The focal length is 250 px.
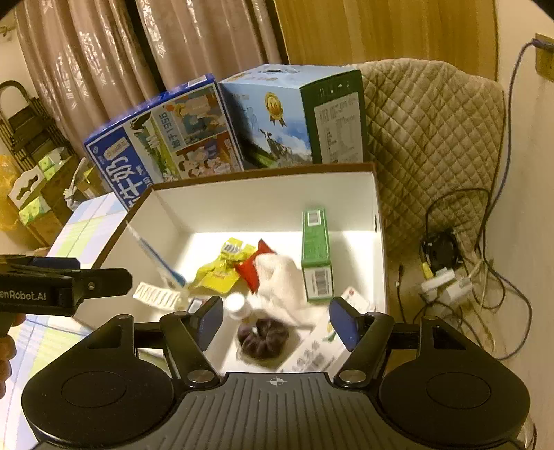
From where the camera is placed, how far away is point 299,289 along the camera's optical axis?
0.28 m

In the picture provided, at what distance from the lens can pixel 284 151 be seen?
42.3 cm

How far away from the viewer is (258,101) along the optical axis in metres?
0.39

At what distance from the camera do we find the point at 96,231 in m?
0.57

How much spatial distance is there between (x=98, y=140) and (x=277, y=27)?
3.478 ft

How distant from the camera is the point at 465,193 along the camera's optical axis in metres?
0.52

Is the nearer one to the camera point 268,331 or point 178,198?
point 268,331

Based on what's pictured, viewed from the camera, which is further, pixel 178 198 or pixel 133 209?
pixel 178 198

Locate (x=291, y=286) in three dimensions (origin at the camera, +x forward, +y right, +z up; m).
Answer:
(0.281, 0.016, -0.051)

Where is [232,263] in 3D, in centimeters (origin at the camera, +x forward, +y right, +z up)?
(36.4, -6.2, -3.4)

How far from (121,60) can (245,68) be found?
756 mm

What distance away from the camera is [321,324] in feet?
0.85

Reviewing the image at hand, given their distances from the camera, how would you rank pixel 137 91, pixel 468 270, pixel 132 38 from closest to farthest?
pixel 468 270 < pixel 132 38 < pixel 137 91

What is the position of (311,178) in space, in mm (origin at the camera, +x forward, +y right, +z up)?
(318, 44, 77)

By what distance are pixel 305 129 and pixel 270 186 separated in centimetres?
9.5

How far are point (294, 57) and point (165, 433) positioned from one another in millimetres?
573

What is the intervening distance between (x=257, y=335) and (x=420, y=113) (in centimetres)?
50.8

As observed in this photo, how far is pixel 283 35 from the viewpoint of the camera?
39.9 cm

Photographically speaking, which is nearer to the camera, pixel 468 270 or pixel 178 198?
pixel 178 198

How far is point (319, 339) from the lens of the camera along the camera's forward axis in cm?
24.6

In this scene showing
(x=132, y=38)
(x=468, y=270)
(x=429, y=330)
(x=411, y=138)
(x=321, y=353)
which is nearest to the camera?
(x=429, y=330)

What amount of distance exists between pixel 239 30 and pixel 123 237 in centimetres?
124.2

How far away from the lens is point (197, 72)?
119.5 centimetres
